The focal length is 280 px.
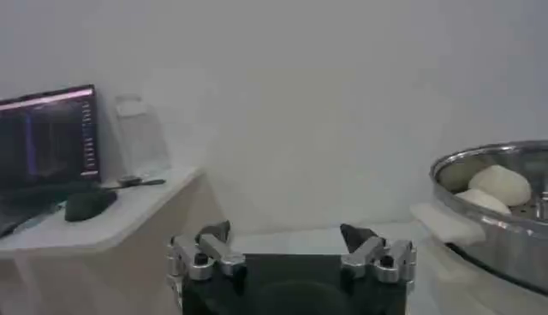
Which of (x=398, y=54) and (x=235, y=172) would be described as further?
(x=235, y=172)

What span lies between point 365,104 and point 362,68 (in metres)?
0.079

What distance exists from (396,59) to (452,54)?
11.3 centimetres

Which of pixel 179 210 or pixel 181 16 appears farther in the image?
pixel 179 210

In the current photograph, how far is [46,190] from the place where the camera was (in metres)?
0.696

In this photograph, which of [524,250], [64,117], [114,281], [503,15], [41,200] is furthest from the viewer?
[114,281]

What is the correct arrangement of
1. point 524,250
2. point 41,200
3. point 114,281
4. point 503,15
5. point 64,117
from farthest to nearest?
point 114,281
point 64,117
point 41,200
point 503,15
point 524,250

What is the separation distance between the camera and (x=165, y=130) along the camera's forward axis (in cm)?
73.8

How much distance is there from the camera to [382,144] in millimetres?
670

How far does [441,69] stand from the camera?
24.01 inches

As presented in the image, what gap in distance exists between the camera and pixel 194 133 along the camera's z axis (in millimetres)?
729

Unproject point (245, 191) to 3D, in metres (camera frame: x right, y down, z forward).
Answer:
(-0.071, 0.088, 0.750)

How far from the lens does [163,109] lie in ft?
2.375

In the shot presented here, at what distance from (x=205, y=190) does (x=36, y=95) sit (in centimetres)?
52.4

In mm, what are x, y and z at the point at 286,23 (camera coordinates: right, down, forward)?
(32, -301, 630)

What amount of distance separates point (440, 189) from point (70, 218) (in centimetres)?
59.6

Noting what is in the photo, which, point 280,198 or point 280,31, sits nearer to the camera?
point 280,31

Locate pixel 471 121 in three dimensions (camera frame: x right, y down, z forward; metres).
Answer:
(0.448, -0.081, 0.630)

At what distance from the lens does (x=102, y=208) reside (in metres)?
0.528

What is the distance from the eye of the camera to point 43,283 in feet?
3.075

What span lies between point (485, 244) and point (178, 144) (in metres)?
0.662

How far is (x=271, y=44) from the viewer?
0.647 metres

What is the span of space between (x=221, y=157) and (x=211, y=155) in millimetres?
26
